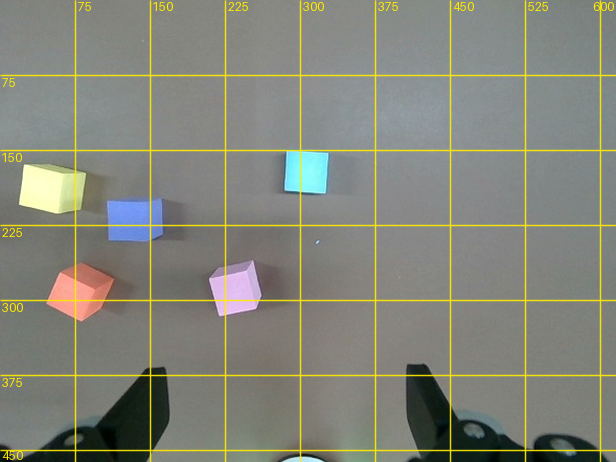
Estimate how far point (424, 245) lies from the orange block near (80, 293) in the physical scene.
54.4 centimetres.
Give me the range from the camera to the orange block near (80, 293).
62.6 centimetres.
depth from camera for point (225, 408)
72.3 centimetres.
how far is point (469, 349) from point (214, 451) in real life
48.9 centimetres.
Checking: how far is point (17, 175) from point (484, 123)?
75.4 centimetres.
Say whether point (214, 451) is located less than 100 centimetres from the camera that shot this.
Yes.
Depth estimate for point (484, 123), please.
60.9 centimetres.
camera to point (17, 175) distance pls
66.6 centimetres.
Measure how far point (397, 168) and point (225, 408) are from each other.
51.1 centimetres.
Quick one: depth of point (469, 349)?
67.6 centimetres.
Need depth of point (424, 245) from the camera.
64.9 centimetres.
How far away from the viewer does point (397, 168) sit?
63.0 centimetres.
